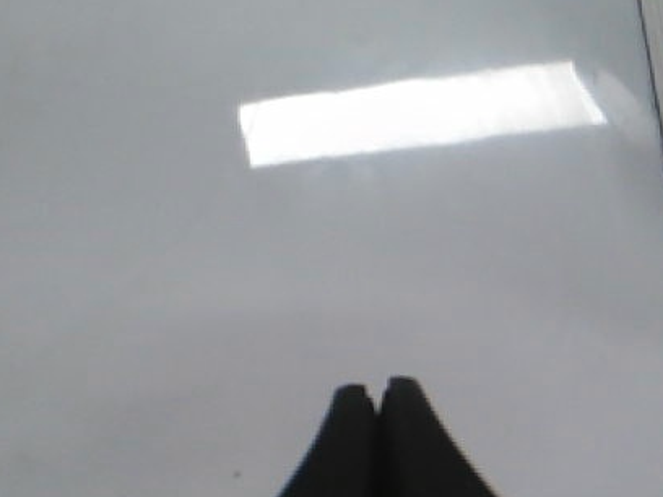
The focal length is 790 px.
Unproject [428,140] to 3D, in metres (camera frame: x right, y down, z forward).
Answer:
(0.028, -0.031, 0.226)

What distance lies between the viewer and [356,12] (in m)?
0.24

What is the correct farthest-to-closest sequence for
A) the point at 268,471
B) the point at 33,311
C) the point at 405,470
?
the point at 33,311, the point at 268,471, the point at 405,470

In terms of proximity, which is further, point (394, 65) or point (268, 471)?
point (394, 65)

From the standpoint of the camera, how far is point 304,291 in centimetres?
21.8

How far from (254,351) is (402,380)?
0.11m

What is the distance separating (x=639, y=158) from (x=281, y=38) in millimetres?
110

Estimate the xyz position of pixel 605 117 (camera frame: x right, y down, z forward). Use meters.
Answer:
(0.078, -0.037, 0.221)

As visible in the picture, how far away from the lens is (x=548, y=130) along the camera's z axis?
222mm

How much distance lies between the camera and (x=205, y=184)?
0.23 metres

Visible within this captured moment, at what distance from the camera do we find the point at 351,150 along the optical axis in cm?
22.9

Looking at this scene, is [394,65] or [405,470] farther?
[394,65]

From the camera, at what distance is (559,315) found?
0.21 metres

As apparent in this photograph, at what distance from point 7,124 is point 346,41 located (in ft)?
0.34

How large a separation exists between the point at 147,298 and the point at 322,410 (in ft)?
0.19

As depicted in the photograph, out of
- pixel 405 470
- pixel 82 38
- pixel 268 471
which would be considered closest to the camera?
pixel 405 470

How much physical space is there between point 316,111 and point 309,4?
1.39 inches

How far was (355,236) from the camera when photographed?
22.1 cm

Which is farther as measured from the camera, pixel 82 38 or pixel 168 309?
pixel 82 38

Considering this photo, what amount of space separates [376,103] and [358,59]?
1.5 centimetres

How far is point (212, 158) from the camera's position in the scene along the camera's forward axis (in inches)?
9.16

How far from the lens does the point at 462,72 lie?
0.755ft

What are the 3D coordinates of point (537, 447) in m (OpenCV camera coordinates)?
(0.051, 0.049, 0.197)
